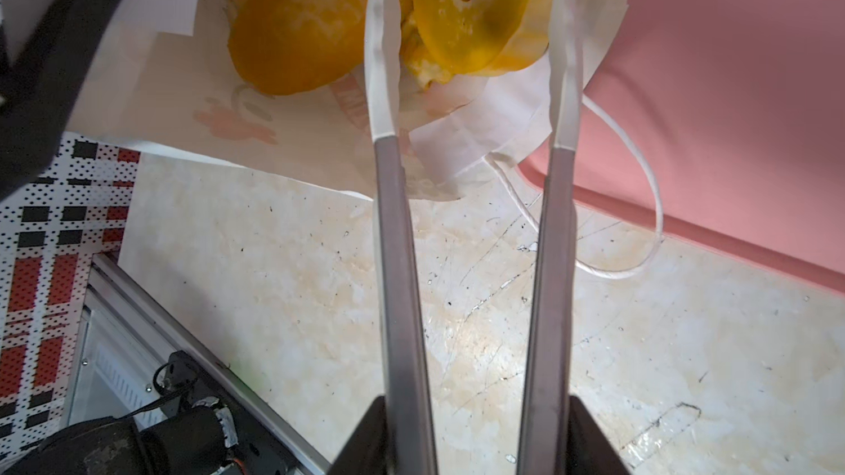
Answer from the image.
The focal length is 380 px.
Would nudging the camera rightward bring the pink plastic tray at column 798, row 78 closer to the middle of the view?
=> yes
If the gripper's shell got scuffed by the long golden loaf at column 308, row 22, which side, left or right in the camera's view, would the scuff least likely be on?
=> right
